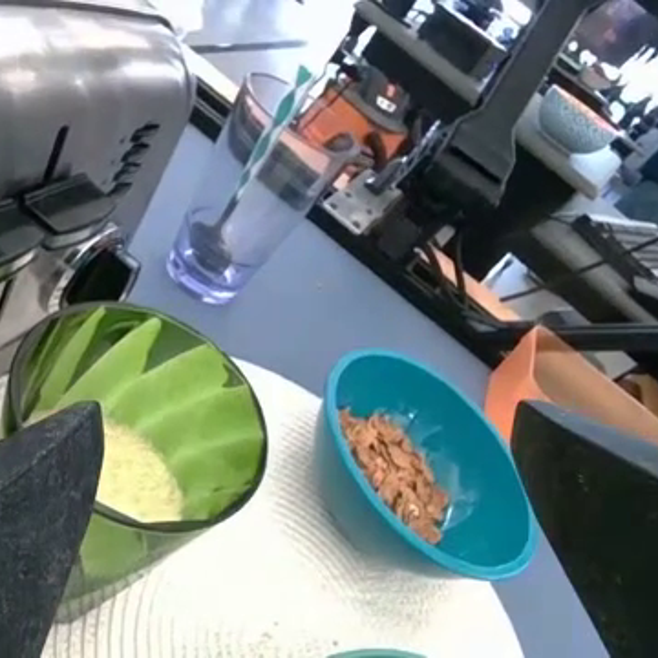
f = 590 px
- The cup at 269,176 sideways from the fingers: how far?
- 0.2 centimetres left to line up with the cup at 269,176.
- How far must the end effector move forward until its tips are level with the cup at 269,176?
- Roughly 29.3 centimetres.
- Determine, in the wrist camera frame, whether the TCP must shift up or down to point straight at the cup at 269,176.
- Move up in the image.
